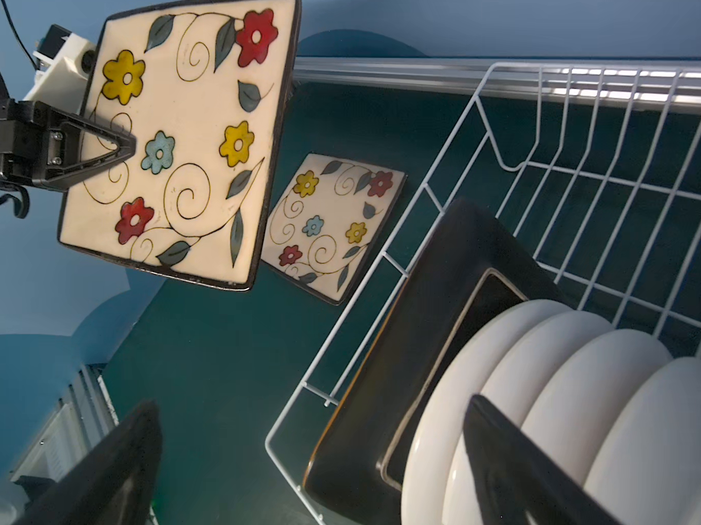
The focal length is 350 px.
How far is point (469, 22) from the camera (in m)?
0.446
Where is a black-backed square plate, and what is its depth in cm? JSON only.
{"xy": [438, 310], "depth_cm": 21.3}
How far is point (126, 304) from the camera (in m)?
0.742
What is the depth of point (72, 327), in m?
0.685
